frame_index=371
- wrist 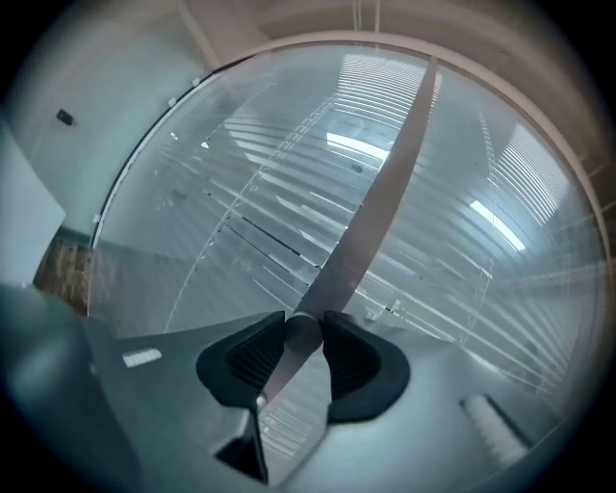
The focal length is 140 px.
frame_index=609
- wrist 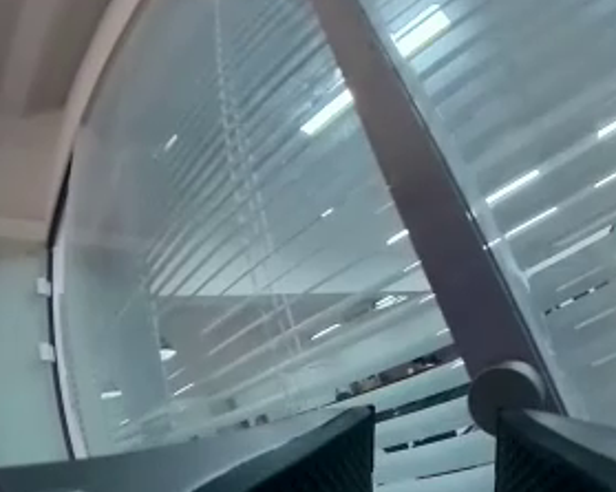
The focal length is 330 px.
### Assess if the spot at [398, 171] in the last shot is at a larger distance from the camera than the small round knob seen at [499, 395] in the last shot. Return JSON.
{"estimate": true}

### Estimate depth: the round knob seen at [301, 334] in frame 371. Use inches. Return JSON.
{"estimate_in": 4.0}

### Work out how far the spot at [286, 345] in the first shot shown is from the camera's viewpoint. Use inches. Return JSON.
{"estimate_in": 4.1}

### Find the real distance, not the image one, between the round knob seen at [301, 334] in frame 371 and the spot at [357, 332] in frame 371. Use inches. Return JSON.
{"estimate_in": 2.1}

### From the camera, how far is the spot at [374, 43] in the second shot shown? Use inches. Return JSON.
{"estimate_in": 7.4}

